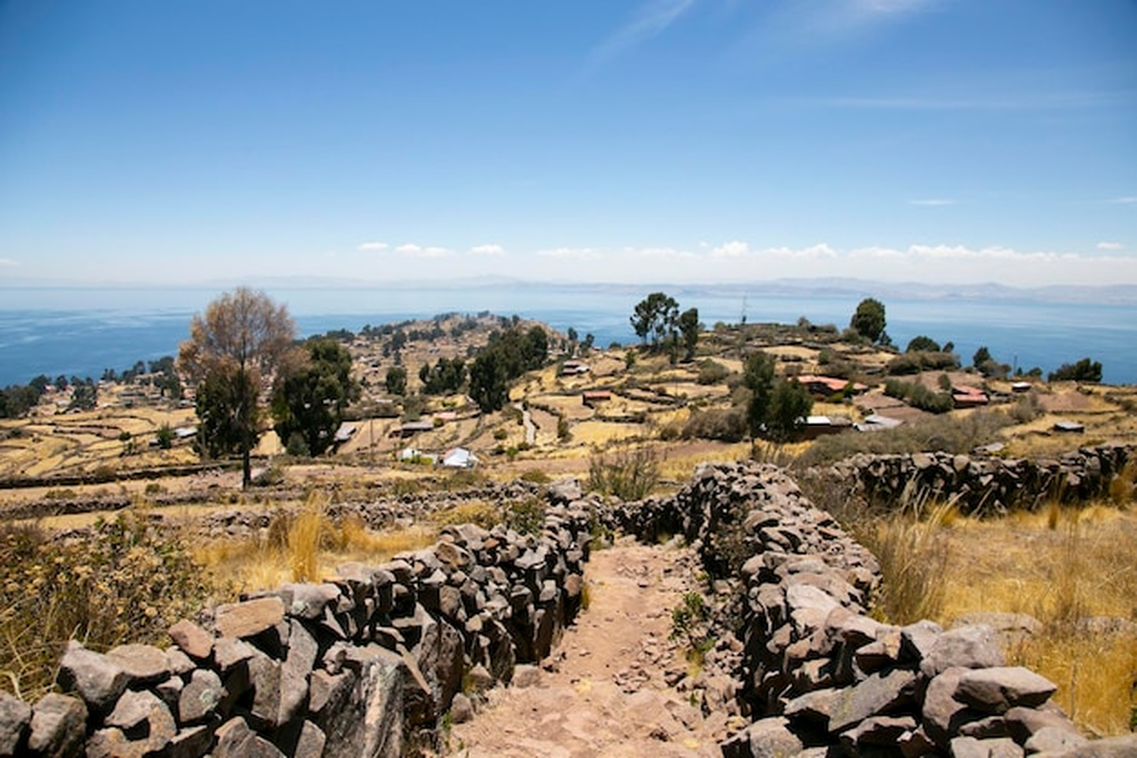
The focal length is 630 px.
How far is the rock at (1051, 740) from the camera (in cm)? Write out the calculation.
Endpoints: (1026, 742), (1087, 742)
Real size ≈ 27.8 cm
Apparent size = 1087 − 1026 = 61 px
Depth = focal length × real size / apparent size = 630 × 27.8 / 61 = 287.1 cm
